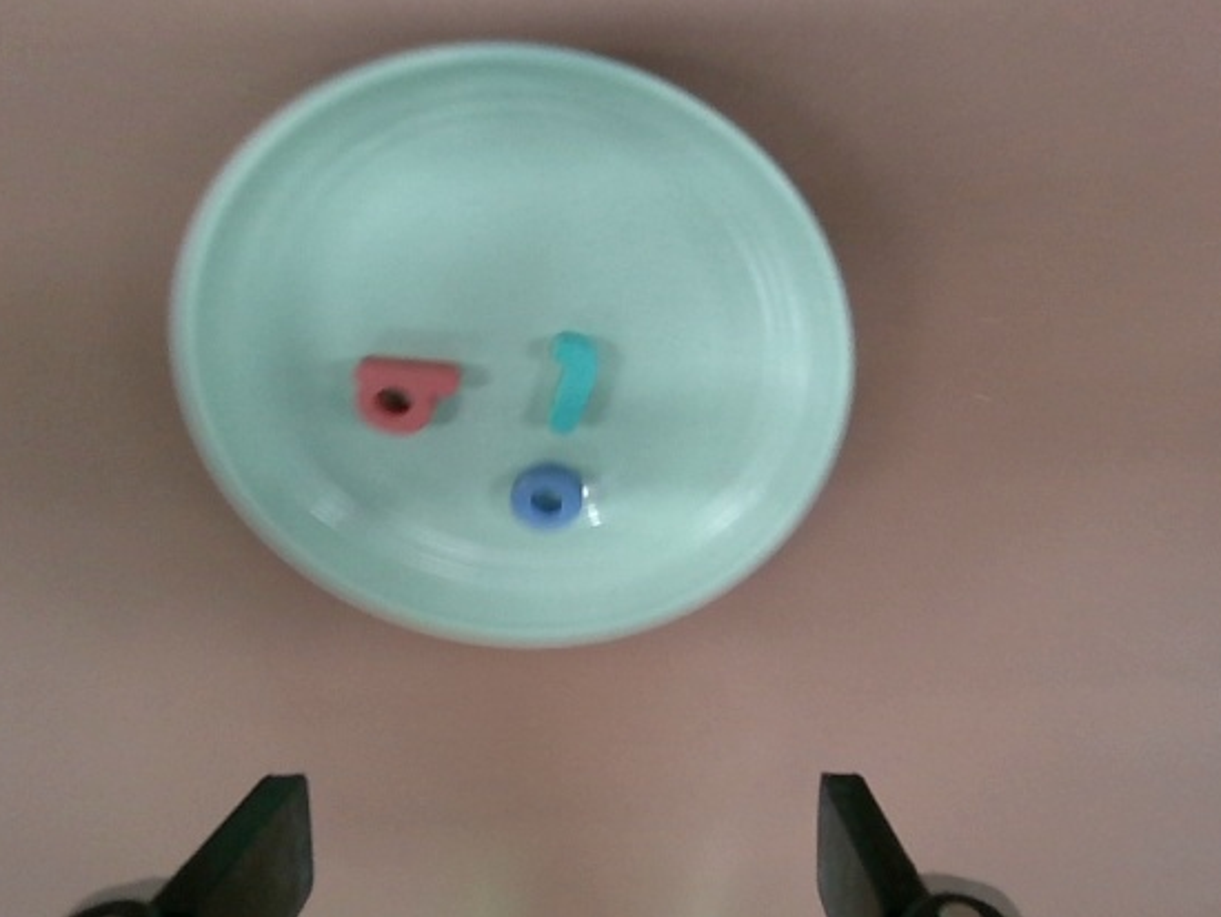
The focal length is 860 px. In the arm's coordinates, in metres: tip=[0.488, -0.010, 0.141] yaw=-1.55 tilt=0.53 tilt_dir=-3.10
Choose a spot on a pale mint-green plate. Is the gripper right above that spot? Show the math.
Pale mint-green plate: at (305, 192)
Where the gripper would land: (580, 414)
Offset right in the picture ≈ -0.073 m
Offset up in the picture ≈ 0.073 m
Picture right, in the arm's axes = (cos(yaw), sin(yaw)) = (cos(-1.55), sin(-1.55)) = (0.021, -1.000)
Picture up, in the arm's axes = (-sin(yaw), cos(yaw)) = (1.000, 0.021)
Move = offset right × picture right + offset up × picture up = -0.073 × (0.021, -1.000) + 0.073 × (1.000, 0.021) = (0.071, 0.075) m
Goal = tip + move = (0.488, -0.010) + (0.071, 0.075) = (0.559, 0.065) m
Length of the move = √(0.071² + 0.075²) = 0.103 m
Lined up (within 0.02 m)? 0.103 ≥ 0.02, so no
